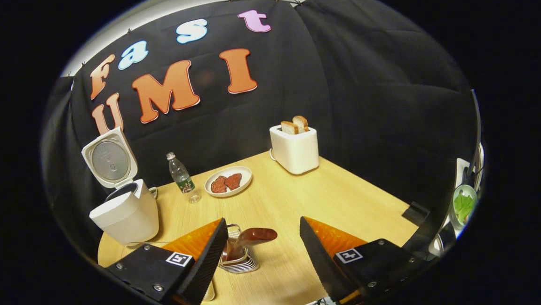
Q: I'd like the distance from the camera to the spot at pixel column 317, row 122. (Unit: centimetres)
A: 94.3 centimetres
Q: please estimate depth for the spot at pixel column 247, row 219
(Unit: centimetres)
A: 37.9 centimetres
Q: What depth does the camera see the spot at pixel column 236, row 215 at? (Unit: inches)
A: 15.9 inches
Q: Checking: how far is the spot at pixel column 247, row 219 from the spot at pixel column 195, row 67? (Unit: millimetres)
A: 817 millimetres
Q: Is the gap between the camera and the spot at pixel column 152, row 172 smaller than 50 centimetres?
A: no
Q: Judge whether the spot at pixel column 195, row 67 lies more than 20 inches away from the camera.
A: yes
